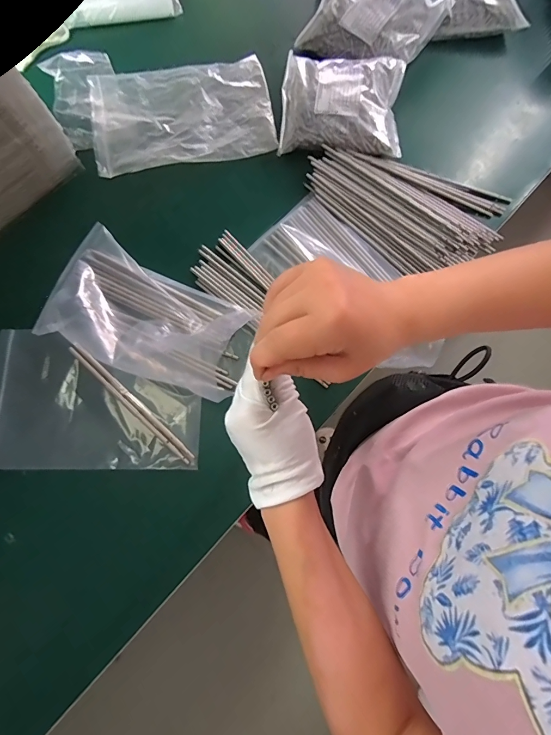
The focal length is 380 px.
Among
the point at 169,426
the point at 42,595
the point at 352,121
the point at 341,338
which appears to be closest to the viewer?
the point at 341,338

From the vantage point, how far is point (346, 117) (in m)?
0.584

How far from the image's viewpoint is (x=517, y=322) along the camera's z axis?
0.905ft

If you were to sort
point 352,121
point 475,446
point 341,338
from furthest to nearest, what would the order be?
point 352,121 > point 475,446 > point 341,338

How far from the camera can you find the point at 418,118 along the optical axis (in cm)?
74.5

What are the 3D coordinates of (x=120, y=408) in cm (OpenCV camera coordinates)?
(-22.1, 5.9, 54.2)

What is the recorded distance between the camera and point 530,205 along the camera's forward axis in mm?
1482

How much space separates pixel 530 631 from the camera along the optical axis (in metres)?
0.170

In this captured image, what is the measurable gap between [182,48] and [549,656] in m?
0.933

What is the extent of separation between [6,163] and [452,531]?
2.191 ft

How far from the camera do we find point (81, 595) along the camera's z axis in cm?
119.5

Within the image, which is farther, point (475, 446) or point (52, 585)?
point (52, 585)

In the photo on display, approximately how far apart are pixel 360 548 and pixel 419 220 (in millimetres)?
465

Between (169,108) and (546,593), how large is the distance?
753 millimetres

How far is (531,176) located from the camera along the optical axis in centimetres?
60.4

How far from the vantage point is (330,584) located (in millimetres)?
279

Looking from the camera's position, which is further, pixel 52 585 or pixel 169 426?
pixel 52 585

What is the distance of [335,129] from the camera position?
0.586 metres

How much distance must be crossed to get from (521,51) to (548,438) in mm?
780

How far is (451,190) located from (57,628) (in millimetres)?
1500

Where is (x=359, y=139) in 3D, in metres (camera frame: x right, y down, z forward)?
(0.130, -0.354, 0.591)

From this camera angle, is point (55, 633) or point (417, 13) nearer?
point (417, 13)

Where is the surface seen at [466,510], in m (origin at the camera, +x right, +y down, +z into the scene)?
(0.127, 0.095, 0.252)
